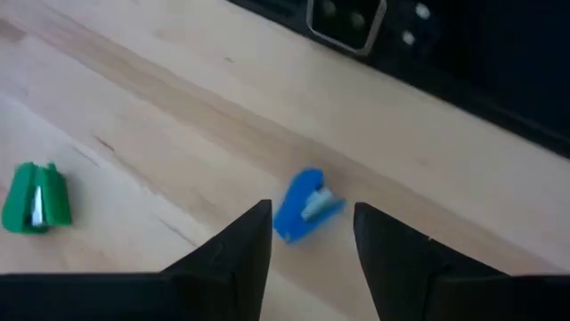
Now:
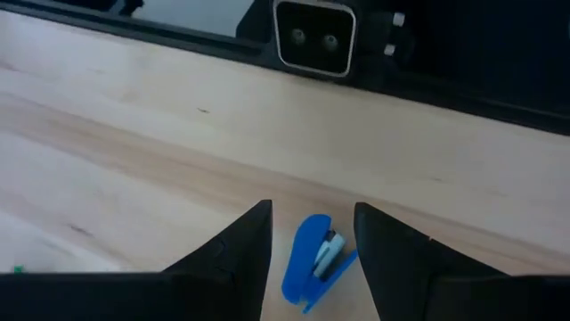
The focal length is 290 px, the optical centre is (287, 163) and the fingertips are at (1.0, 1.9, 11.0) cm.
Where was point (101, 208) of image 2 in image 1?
[126, 129]
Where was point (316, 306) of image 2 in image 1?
[299, 241]
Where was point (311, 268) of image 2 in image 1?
[300, 209]
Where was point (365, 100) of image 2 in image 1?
[378, 80]
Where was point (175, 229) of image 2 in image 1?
[188, 159]
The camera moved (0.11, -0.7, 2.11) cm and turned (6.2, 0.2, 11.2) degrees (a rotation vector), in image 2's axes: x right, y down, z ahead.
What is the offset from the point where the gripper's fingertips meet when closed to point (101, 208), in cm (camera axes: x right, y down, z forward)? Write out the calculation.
Match in image 1: (126, 129)
Lens distortion: small
With the camera's turn undone = (126, 129) rotated by (-6.2, -0.2, -11.2) degrees = (124, 192)
Parallax in x = 124 - 101 = 23 px
Pixels from centre = 124 - 287 = -163 px
Depth = (focal length * move right - pixels from centre * move ahead) / parallax = (290 * 0.11 - (-163) * 2.11) / 23 = (31.9 - (-343.93)) / 23 = 375.83 / 23 = 16.3 cm
Right of the camera = (x - centre x) * depth / focal length = (101 - 287) * 16.3 / 290 = -10.5 cm
Down from the camera = (y - centre y) * depth / focal length = (208 - 163) * 16.3 / 290 = 2.5 cm
From the fingertips = (right, down, depth) - fingertips = (-10.5, 2.5, 16.3) - (1.0, 1.9, 11.0) = (-11.5, 0.6, 5.3) cm
Would closing now pinch that exact spot? no
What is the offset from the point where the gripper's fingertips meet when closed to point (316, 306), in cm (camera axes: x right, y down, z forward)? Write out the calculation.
Match in image 1: (299, 241)
Lens distortion: small
With the camera's turn undone = (299, 241) rotated by (-6.2, -0.2, -11.2) degrees = (317, 272)
Parallax in y = 272 - 306 = -34 px
Pixels from centre = 272 - 163 = 109 px
Depth = (focal length * move down - pixels from centre * move ahead) / parallax = (290 * (-0.7) - 109 * 2.11) / (-34) = (-203 - 229.99) / (-34) = -432.99 / (-34) = 12.7 cm
Right of the camera = (x - centre x) * depth / focal length = (316 - 287) * 12.7 / 290 = 1.3 cm
Down from the camera = (y - centre y) * depth / focal length = (306 - 163) * 12.7 / 290 = 6.3 cm
From the fingertips = (right, down, depth) - fingertips = (1.3, 6.3, 12.7) - (1.0, 1.9, 11.0) = (0.3, 4.4, 1.7) cm
Would closing now pinch that exact spot? no
